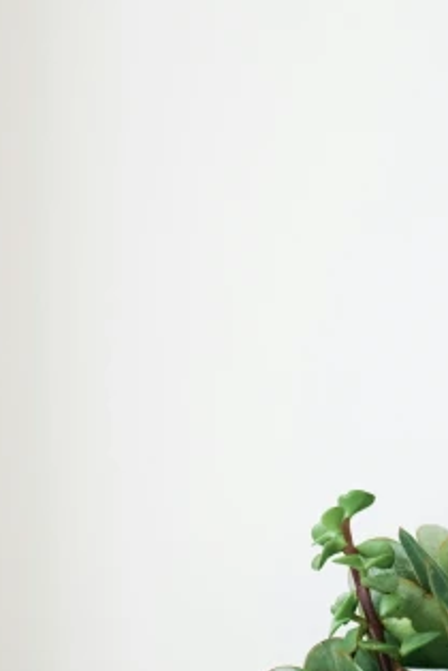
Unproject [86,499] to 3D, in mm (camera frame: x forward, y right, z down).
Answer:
(836, -79, 94)

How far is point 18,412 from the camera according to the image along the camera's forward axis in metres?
0.85

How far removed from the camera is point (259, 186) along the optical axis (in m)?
0.86

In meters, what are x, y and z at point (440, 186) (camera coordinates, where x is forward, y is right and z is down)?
(0.85, 0.12, -0.08)

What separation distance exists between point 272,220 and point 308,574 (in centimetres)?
20

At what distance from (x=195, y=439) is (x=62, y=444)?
8 centimetres

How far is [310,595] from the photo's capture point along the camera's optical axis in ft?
2.67

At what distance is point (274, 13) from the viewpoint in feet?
2.85

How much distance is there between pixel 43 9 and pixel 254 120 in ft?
0.46

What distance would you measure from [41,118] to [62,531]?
24cm

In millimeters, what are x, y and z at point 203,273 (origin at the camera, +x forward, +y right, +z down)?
(850, -11, -35)

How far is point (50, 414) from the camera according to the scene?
84 cm

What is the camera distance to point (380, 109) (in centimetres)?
86

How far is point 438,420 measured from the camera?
2.70ft

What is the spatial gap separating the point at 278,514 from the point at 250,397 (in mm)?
69

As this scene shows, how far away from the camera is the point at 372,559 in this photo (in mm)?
639

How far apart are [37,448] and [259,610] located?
0.16 metres

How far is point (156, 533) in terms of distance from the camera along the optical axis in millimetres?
828
